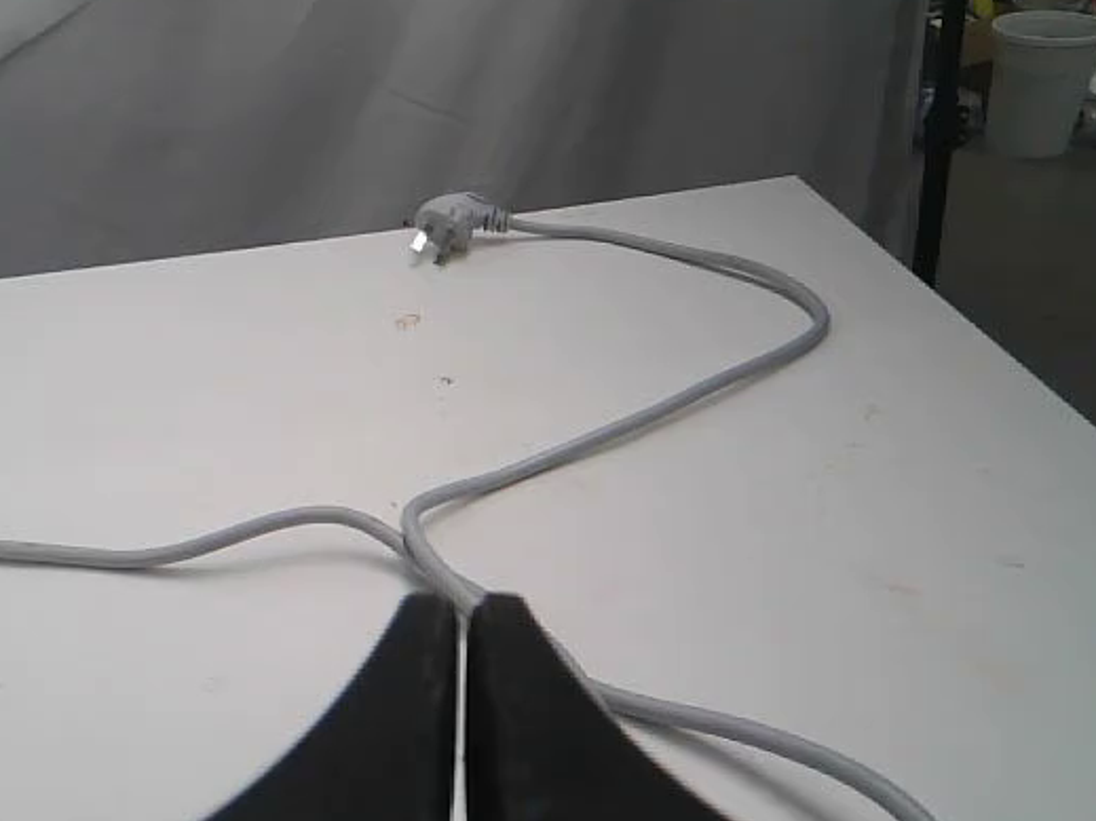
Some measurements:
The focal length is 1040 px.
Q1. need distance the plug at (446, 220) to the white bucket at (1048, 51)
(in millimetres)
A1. ~2526 mm.

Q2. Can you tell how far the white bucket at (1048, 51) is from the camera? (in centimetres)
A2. ~253.5 cm.

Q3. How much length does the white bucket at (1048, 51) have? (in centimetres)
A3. ~36.8 cm.

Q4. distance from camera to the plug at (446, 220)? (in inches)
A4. ~24.6 in.

